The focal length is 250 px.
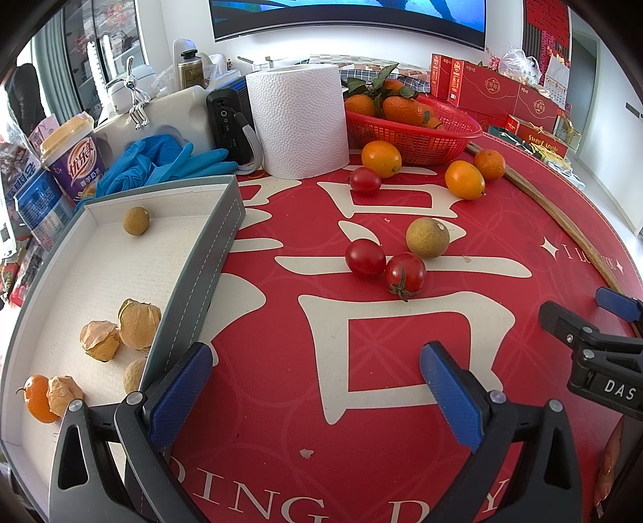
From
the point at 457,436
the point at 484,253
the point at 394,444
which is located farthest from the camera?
the point at 484,253

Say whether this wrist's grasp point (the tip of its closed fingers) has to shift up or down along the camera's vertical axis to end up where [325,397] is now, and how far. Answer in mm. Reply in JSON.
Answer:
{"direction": "down", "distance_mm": 22}

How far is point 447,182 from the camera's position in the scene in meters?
0.181

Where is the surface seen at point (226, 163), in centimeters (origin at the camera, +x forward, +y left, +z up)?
(21.2, 8.7, 10.8)

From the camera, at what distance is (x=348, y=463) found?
84 mm

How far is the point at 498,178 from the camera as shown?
7.70 inches

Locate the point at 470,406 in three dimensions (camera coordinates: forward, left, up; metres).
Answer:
(0.060, -0.050, -0.043)

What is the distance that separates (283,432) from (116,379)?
0.354ft

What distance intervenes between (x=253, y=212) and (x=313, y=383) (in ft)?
0.442

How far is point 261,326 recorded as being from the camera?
0.417 ft

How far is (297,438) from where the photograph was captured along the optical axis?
92mm

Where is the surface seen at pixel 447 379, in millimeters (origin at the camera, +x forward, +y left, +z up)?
(79, -51, -40)

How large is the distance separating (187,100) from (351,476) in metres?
0.302

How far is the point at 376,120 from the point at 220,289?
0.179 m

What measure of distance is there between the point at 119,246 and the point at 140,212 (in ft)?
0.132

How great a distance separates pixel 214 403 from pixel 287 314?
0.202ft

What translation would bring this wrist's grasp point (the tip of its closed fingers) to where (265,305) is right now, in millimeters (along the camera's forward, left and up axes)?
(4, 28, 18)

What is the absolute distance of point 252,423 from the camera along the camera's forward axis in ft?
0.318

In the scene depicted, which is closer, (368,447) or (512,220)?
(368,447)

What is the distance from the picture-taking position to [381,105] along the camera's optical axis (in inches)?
7.79

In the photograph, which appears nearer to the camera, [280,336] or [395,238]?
[280,336]

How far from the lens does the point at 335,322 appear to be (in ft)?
0.414

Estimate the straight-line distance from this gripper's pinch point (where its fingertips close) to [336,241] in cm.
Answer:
6.6

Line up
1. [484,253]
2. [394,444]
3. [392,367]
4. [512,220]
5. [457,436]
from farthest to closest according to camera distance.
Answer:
[512,220] > [484,253] > [392,367] > [394,444] > [457,436]

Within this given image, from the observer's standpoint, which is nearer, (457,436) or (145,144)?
(457,436)

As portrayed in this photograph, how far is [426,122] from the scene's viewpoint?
0.705ft

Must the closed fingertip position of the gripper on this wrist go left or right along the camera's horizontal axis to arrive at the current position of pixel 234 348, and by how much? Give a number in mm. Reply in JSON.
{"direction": "left", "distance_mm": 42}
